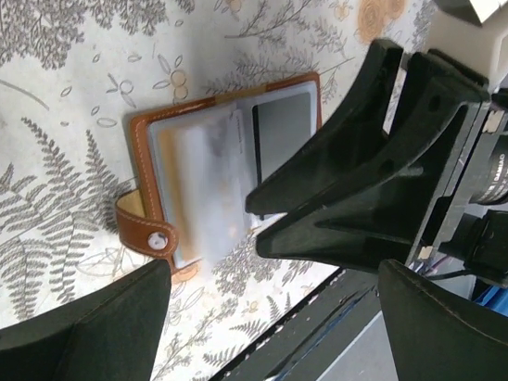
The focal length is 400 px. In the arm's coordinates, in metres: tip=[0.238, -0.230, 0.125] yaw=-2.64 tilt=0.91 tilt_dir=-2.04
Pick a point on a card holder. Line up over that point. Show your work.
Card holder: pixel (150, 234)
Spot straight below the gripper: (127, 189)
Error right in the picture ≈ -0.003 m
Error up in the picture ≈ -0.019 m
Picture right, in the arm's axes = (cos(yaw), sin(yaw)) = (cos(-2.64), sin(-2.64)) = (-0.877, -0.481)
Picture up, in the arm's axes = (-sin(yaw), cos(yaw)) = (0.481, -0.877)
Move = error right · picture right + error up · picture up = -0.003 · (-0.877, -0.481) + (-0.019) · (0.481, -0.877) = (-0.007, 0.018) m
New position = tip + move = (0.238, -0.230) + (-0.007, 0.018) = (0.231, -0.212) m
Length of the move = √((-0.007)² + 0.018²) = 0.019 m
Lined up before the move (within 0.02 m)? 0.019 < 0.02, so yes
